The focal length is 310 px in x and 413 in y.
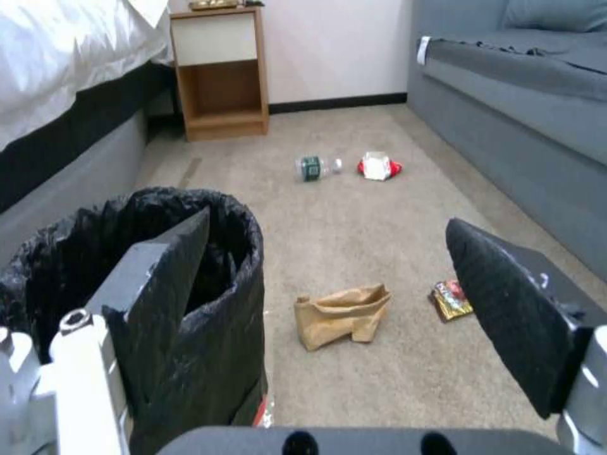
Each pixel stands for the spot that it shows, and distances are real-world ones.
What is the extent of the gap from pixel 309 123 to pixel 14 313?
1.463 m

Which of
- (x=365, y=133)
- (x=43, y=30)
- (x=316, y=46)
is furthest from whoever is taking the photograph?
(x=316, y=46)

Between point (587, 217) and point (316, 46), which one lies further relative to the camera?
point (316, 46)

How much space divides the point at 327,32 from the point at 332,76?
17.5 cm

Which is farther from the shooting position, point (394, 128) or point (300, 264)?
point (394, 128)

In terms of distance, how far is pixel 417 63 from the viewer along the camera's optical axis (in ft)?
5.040

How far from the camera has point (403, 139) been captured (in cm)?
137.7

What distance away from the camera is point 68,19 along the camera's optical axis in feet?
2.380

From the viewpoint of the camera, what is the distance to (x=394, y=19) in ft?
5.443

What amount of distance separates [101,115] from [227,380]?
92.1 centimetres

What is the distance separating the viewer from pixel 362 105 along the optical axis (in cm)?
182.8

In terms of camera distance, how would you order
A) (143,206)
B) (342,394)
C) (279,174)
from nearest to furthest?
1. (143,206)
2. (342,394)
3. (279,174)

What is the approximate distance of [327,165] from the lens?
1.151 meters

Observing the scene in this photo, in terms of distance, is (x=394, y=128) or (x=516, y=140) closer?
(x=516, y=140)

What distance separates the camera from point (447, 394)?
500mm

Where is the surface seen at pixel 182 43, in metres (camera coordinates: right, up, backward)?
(-0.534, 0.609, -1.364)

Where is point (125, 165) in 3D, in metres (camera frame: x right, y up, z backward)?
(-0.606, 0.156, -1.051)

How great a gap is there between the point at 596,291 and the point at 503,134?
0.415 meters

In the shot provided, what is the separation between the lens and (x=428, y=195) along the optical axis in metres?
0.992

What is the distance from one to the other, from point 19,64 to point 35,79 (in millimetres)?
34

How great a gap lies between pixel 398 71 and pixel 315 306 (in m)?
1.515

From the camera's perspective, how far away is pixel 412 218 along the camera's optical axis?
2.940ft

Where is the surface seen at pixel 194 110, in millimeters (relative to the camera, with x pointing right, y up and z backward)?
(-551, 443, -1570)
